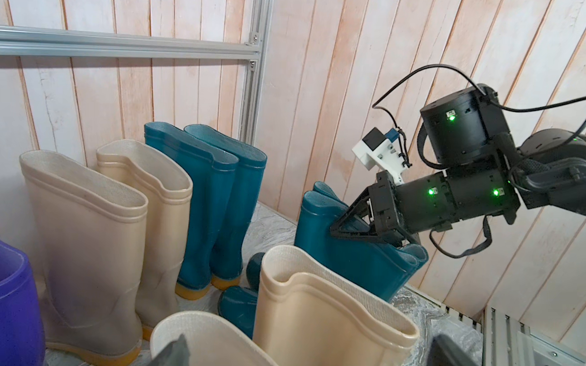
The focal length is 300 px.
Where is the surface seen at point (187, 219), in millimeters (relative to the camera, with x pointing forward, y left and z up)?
(399, 135, -44)

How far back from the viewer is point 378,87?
67.6 centimetres

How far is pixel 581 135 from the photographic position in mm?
279

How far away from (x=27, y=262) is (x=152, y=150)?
205 mm

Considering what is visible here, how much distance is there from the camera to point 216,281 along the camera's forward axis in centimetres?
57.7

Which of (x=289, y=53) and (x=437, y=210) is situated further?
(x=289, y=53)

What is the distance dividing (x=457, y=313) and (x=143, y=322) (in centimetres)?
61.1

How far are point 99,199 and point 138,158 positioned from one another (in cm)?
10.1

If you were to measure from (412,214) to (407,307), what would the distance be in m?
0.386

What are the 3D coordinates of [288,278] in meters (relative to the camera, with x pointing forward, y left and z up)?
(0.296, 0.004, -0.086)

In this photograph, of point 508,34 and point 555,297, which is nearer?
point 508,34

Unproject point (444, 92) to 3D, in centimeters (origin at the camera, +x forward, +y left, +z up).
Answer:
(61.0, -31.4, 17.5)

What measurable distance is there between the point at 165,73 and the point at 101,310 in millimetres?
425

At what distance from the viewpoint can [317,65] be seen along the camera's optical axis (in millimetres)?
733

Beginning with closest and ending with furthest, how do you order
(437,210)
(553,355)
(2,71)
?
(437,210), (2,71), (553,355)

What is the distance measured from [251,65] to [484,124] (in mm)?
629

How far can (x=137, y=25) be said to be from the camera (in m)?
0.554

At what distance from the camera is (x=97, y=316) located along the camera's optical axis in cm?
40.0

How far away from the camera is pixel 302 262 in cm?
30.1

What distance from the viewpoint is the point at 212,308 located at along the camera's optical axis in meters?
0.548

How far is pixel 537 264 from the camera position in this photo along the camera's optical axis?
0.601m

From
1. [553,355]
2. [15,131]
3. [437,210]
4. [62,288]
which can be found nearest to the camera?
[437,210]
